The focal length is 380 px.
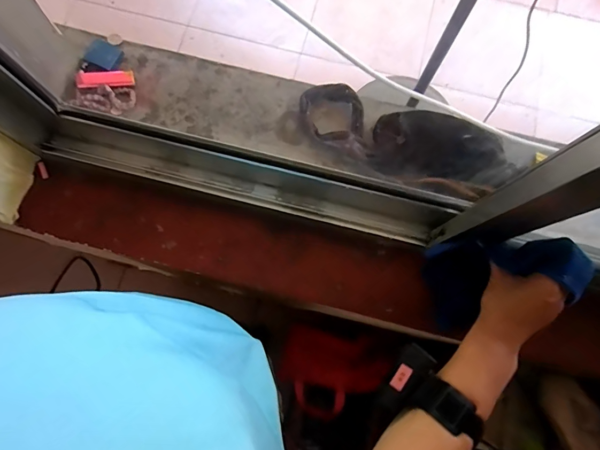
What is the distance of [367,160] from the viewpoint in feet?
1.75

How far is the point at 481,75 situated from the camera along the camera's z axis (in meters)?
1.50

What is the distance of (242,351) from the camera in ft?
1.38

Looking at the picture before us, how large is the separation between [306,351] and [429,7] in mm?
1484

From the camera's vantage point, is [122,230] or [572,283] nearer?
[572,283]

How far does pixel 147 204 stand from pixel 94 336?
30.1 cm

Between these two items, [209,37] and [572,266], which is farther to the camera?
[209,37]

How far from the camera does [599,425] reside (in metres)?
0.60

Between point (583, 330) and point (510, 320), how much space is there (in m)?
0.21

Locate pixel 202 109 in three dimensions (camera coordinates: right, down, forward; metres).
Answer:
(-0.151, -0.178, 0.583)

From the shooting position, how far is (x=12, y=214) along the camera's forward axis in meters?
0.53

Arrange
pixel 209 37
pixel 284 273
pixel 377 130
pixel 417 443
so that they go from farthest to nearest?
pixel 209 37 → pixel 377 130 → pixel 284 273 → pixel 417 443

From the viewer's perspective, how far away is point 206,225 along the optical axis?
0.55 metres

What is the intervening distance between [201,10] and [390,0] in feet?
2.69

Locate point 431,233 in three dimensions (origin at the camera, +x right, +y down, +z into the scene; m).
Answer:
(0.179, 0.011, 0.513)

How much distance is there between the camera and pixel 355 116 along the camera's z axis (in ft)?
1.86

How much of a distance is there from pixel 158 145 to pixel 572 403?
0.76 metres

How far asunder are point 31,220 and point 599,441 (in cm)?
92.3

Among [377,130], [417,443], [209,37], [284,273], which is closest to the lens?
[417,443]

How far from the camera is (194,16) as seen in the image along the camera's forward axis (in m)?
1.66

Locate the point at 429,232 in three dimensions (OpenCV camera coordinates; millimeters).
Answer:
(177, 11, 515)

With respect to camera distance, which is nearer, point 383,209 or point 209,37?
point 383,209

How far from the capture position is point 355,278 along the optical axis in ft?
1.71
